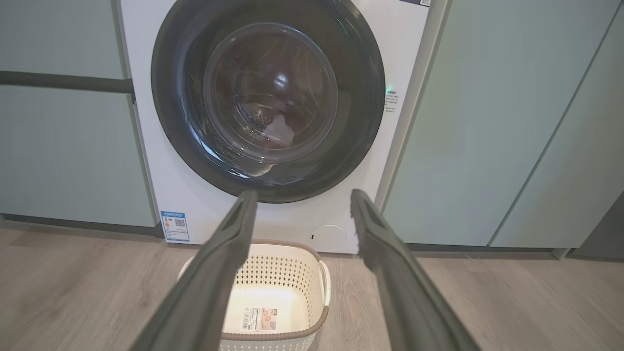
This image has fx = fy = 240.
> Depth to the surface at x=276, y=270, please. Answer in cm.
63.3
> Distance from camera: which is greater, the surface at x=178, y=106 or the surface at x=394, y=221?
surface at x=394, y=221
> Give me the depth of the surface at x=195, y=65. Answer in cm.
48.9
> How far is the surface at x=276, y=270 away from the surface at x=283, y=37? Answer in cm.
56.0
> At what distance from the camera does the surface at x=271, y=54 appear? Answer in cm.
50.1
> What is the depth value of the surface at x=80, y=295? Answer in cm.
58.2
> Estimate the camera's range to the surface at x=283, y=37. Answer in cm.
48.1
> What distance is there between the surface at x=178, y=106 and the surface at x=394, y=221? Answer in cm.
64.6
